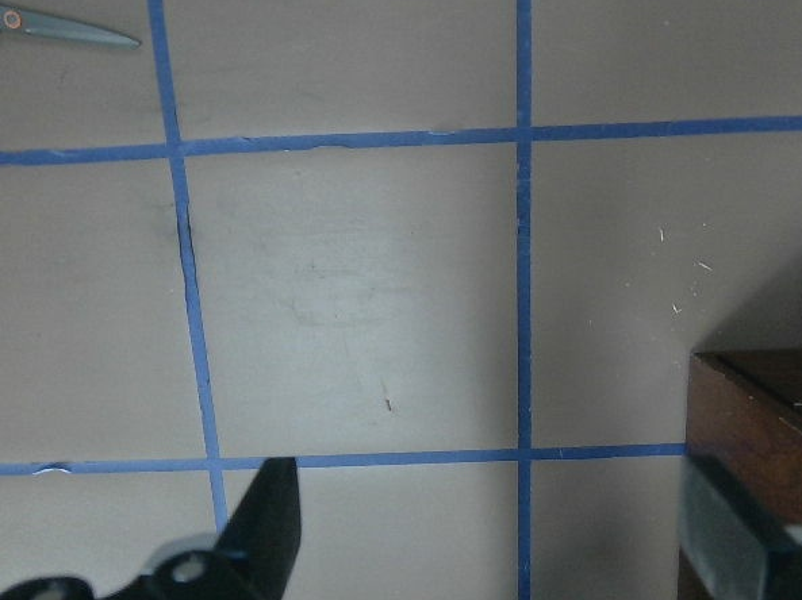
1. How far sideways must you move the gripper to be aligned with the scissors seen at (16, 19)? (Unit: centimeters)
left by 30 centimeters
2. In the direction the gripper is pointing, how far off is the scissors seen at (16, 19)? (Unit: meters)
0.29 meters
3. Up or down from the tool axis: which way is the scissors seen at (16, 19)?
up
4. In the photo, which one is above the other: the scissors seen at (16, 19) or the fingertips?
the scissors seen at (16, 19)
